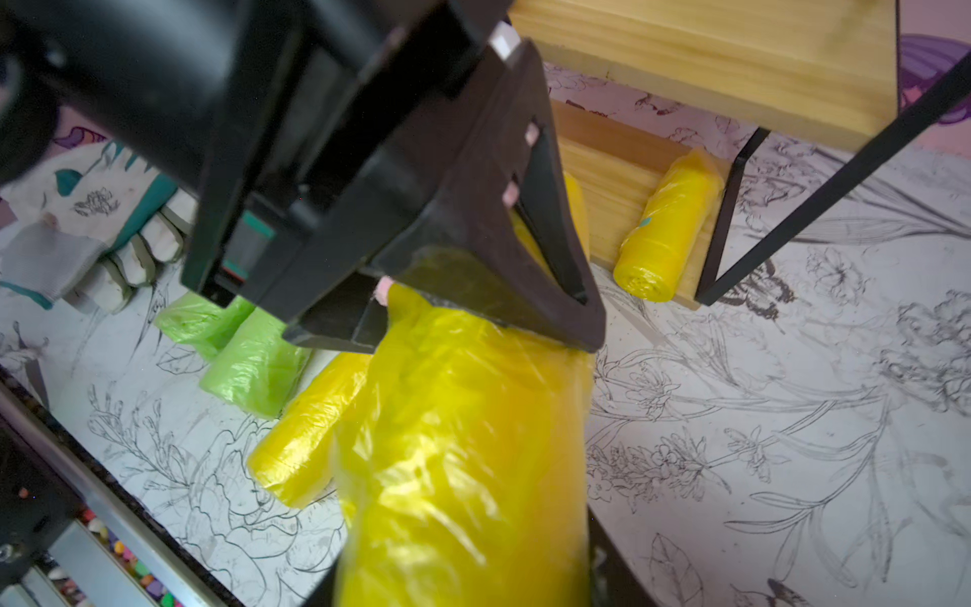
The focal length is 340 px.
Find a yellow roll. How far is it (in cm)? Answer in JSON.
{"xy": [655, 249], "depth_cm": 29.2}
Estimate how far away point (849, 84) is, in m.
0.188
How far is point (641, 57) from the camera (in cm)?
20.6
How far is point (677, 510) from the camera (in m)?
0.249
